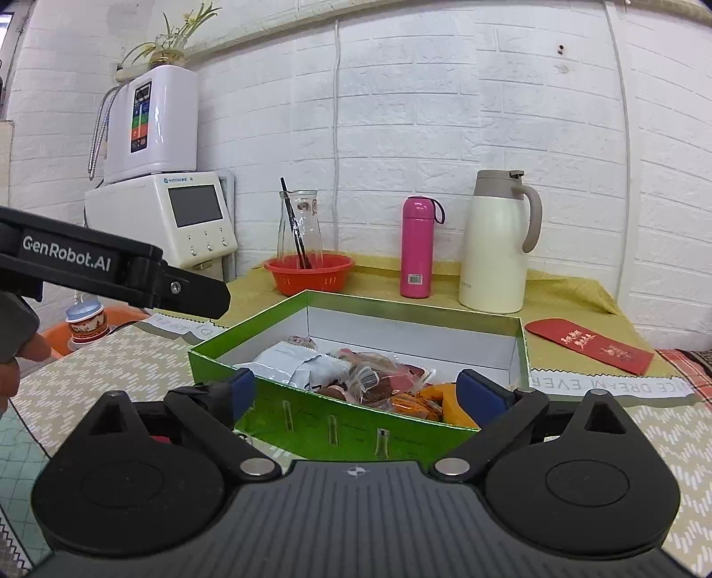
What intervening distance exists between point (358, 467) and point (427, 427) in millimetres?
141

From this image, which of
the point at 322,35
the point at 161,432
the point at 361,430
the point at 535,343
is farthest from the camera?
the point at 322,35

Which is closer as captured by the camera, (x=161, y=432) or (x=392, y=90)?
(x=161, y=432)

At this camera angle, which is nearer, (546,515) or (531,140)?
(546,515)

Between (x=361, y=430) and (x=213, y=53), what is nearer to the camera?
(x=361, y=430)

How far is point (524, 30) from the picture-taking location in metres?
0.493

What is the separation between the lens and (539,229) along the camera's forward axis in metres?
0.482

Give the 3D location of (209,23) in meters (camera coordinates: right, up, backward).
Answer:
(-0.451, 0.812, -0.690)

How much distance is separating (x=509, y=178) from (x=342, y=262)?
380 mm

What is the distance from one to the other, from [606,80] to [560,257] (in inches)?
17.21

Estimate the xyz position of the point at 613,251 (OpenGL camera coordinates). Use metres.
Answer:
(0.559, 0.082, -0.563)

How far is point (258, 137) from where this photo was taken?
0.757 meters

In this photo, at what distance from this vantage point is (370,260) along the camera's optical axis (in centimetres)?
73.5

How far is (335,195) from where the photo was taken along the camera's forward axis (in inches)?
29.09

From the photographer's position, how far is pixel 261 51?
689mm

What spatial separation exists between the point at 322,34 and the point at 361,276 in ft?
2.010

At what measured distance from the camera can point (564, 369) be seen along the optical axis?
35.4 cm

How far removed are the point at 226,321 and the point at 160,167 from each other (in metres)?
0.433

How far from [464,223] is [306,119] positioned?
0.438 metres

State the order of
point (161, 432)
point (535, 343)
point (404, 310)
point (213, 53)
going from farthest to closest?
1. point (213, 53)
2. point (535, 343)
3. point (404, 310)
4. point (161, 432)

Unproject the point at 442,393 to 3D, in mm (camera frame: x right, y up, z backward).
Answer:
(65, -80, -242)

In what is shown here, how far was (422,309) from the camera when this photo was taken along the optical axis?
38.5 cm

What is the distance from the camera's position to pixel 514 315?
0.559 m
